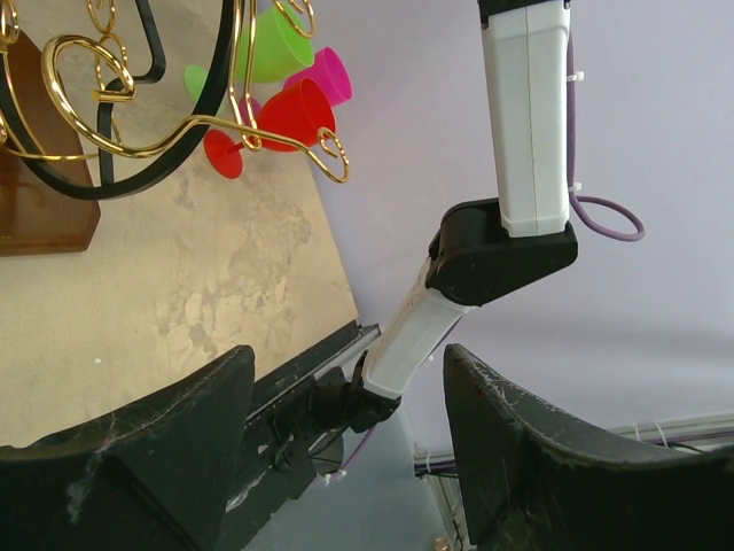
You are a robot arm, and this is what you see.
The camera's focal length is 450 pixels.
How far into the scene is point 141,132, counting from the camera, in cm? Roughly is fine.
52 cm
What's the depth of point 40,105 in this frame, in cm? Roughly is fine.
41 cm
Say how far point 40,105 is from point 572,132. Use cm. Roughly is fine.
47 cm
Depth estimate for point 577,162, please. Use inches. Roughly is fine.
29 in
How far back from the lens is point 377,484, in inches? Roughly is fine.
30 in
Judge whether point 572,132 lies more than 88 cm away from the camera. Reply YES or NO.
NO
